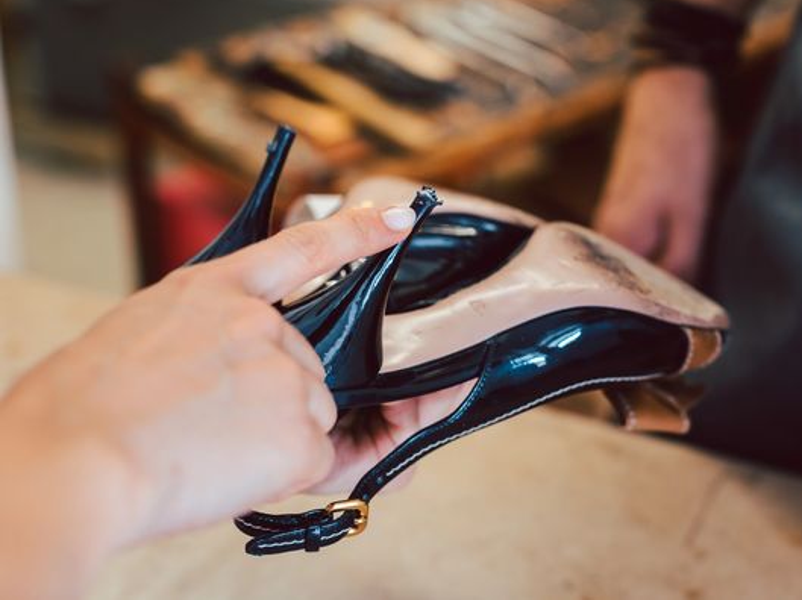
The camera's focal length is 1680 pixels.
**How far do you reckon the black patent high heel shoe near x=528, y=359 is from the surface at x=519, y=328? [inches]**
That's roughly 0.6in.

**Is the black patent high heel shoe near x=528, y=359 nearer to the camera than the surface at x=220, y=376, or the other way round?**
Closer: the surface at x=220, y=376

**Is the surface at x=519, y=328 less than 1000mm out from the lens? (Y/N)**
Y

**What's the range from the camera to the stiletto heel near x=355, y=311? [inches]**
I'd say 26.7in.

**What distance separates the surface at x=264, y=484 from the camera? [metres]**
That's 0.625m.

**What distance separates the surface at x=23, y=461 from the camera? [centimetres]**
The camera is 60.0cm from the surface at x=23, y=461.

